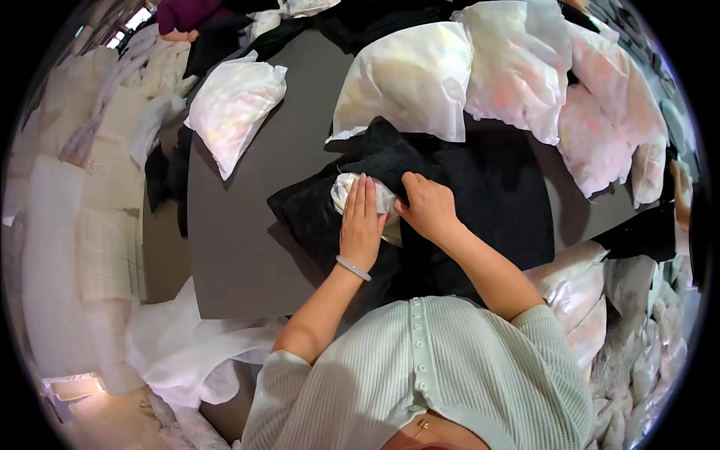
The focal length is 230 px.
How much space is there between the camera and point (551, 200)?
1.457 ft

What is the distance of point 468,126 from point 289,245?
1.823ft

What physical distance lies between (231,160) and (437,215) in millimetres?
597

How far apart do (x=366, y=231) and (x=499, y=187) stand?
0.36m

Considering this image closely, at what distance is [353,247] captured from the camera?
0.38 metres

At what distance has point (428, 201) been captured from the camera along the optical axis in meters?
0.32

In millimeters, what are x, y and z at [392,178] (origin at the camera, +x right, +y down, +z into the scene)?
(58, -91, 366)

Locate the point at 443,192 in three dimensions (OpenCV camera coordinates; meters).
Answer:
(0.132, -0.065, 0.332)

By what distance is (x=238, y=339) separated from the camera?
1.08m

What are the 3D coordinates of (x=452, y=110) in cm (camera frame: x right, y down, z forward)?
(19.3, -25.0, 38.8)

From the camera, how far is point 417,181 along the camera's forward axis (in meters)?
0.34

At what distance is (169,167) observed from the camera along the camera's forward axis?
3.931 feet

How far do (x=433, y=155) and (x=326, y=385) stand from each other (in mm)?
502

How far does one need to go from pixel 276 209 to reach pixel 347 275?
0.24 m

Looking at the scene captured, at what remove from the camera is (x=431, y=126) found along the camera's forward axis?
435 mm

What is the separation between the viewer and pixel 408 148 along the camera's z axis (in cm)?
42.0

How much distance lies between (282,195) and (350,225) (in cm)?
19.6

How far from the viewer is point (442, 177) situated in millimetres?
495
